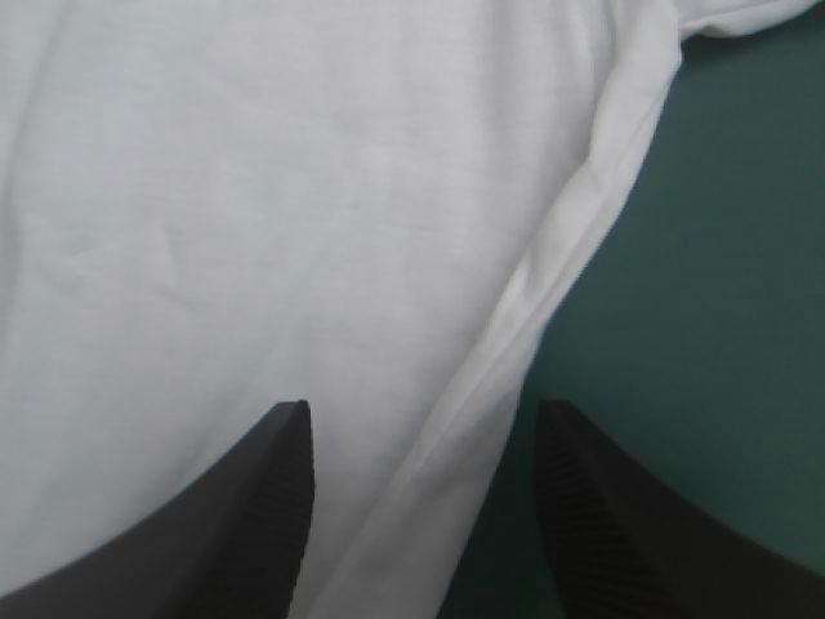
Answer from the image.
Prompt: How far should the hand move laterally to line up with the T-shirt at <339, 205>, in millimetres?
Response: Left 19 mm

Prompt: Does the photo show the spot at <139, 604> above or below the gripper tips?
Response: Below

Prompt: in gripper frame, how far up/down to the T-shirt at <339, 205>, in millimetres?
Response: Up 36 mm

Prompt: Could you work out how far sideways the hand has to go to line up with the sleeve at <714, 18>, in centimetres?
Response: Right 7.1 cm

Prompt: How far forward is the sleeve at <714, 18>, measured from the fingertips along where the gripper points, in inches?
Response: 2.4 in

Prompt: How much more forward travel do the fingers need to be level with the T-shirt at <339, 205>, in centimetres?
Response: 4.7 cm

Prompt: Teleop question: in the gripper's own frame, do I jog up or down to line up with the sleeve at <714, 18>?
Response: Up

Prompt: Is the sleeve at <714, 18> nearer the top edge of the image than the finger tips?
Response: Yes

